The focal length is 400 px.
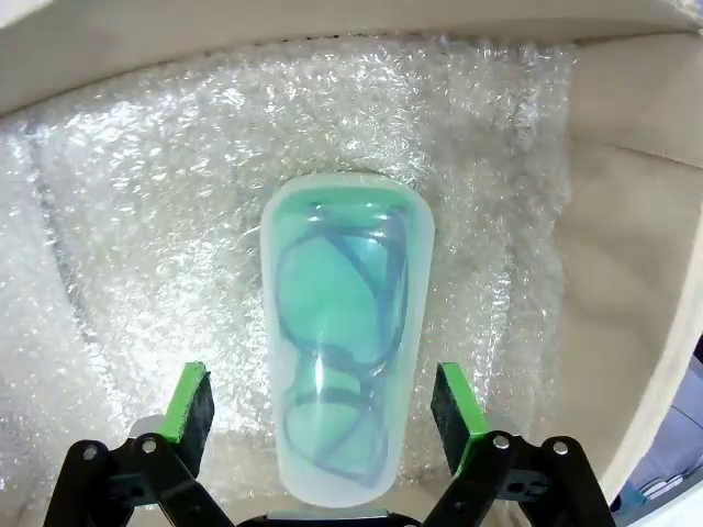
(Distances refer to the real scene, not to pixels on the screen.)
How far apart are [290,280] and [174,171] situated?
2.48 inches

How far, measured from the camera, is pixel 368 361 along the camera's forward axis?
0.153 metres

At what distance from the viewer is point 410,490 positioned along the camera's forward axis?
0.223m

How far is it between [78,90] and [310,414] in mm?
167

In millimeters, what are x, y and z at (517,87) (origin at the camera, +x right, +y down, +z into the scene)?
(67, -75, 140)

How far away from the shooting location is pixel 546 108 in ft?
0.439

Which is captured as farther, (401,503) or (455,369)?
(401,503)

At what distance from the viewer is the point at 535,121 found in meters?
0.138

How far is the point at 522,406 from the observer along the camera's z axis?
7.18 inches

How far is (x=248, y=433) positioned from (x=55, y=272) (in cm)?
12.8

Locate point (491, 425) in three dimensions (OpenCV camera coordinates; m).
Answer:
(0.039, 0.044, 0.102)

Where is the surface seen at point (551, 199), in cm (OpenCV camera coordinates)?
(8.0, -2.9, 14.4)

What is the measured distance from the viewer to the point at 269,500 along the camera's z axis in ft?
0.711

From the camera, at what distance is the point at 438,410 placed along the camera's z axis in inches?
5.04

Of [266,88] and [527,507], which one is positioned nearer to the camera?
[527,507]

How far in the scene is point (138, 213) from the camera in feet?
0.476

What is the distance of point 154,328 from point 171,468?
100 mm

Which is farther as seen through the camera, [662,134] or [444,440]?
[444,440]

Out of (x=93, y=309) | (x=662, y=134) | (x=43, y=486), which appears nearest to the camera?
(x=662, y=134)

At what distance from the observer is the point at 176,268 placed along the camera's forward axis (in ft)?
0.513

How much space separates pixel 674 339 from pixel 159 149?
0.196 m

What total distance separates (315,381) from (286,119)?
0.339 ft

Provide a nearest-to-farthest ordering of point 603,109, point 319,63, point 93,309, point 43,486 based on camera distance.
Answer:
point 603,109
point 319,63
point 93,309
point 43,486
